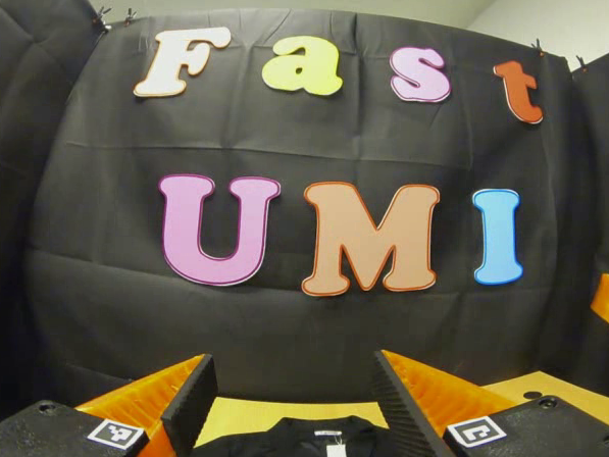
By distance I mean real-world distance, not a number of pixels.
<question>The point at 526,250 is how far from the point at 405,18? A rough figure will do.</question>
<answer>Approximately 92 centimeters.</answer>
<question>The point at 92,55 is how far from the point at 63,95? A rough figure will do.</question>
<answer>Approximately 24 centimeters.</answer>
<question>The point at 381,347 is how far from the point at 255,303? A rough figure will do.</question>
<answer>Approximately 32 centimeters.</answer>
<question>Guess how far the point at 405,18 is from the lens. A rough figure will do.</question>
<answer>Approximately 85 centimeters.</answer>
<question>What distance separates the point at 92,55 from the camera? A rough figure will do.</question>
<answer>Looks like 81 centimeters.</answer>
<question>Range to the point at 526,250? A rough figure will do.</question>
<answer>Its depth is about 70 centimeters.</answer>
